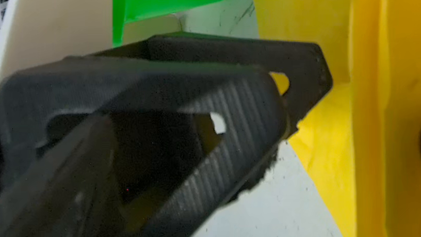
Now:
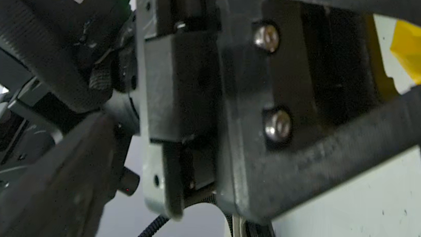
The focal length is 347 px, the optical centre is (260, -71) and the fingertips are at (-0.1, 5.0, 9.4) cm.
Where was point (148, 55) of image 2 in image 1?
out of view
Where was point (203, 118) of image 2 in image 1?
out of view
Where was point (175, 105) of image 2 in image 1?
out of view
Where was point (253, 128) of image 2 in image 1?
out of view
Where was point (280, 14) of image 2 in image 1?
[72, 127]
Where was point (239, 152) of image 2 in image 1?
out of view
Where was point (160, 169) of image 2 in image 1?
out of view
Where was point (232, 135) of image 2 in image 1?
out of view
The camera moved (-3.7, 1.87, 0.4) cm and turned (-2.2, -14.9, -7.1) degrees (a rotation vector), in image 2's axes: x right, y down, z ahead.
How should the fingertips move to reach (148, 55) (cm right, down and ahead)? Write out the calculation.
In image 1: out of view, so can't triangulate
Depth ≈ 10.5 cm
Right of the camera ≈ -3.4 cm
Down from the camera ≈ 3.6 cm
From the fingertips = (right, down, depth) - fingertips = (-3.4, 3.6, 10.5) - (-0.1, 5.0, 9.4) = (-3.3, -1.4, 1.1) cm
Between the fingers? no
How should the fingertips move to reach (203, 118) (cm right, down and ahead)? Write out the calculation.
In image 1: out of view, so can't triangulate
Depth ≈ 9.8 cm
Right of the camera ≈ -1.6 cm
Down from the camera ≈ 5.0 cm
From the fingertips = (right, down, depth) - fingertips = (-1.6, 5.0, 9.8) - (-0.1, 5.0, 9.4) = (-1.5, 0.0, 0.4) cm
Between the fingers? yes
